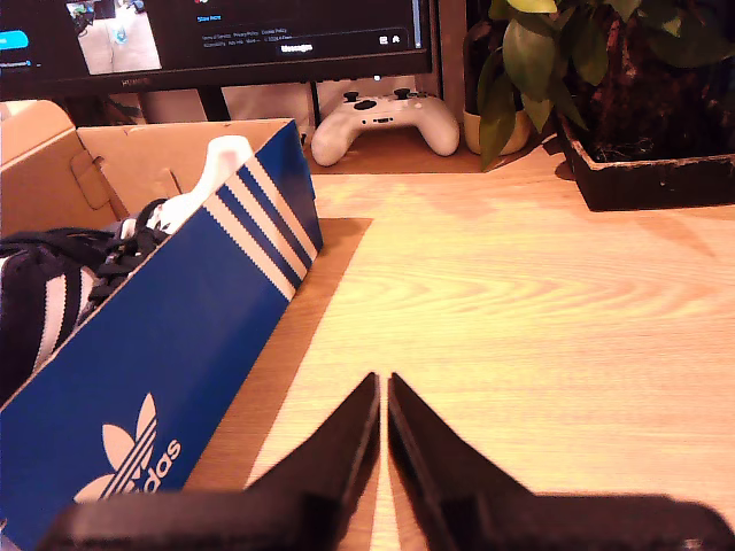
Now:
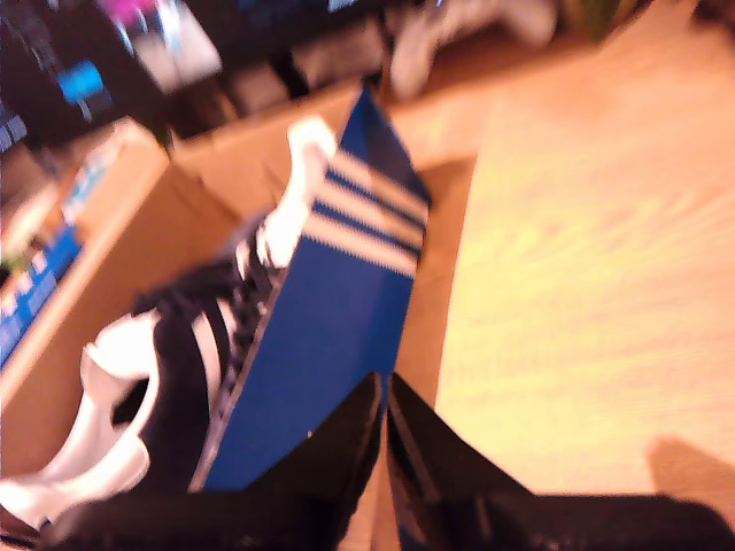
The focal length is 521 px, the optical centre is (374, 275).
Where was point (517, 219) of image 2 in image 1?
[393, 275]
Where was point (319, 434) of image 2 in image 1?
on the gripper
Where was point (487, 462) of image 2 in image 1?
on the gripper
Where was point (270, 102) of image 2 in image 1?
hidden
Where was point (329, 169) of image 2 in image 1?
[243, 166]
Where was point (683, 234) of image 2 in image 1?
[521, 311]
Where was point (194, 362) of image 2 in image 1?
[37, 313]
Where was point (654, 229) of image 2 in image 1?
[500, 303]
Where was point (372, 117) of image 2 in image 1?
[293, 146]
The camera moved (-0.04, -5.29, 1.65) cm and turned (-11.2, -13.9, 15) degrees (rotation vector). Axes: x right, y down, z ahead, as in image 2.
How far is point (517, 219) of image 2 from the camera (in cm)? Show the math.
In image 1: (393, 275)
Lens distortion: small
Without the rotation = (393, 275) rotated by (11.2, 13.9, -15) degrees = (509, 148)
Shift in y = 148 - 219 = -71 px
Pixels from centre = 148 - 275 = -127 px
Depth = (focal length × move down - pixels from centre × move ahead) / shift = (521 × (-5.29) - (-127) × 1.65) / (-71) = (-2756.09 - (-209.55)) / (-71) = -2546.54 / (-71) = 35.9 cm
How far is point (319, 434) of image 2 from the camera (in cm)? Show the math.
In image 1: it moves with the camera, so can't triangulate
Depth by eye ≈ 9.8 cm
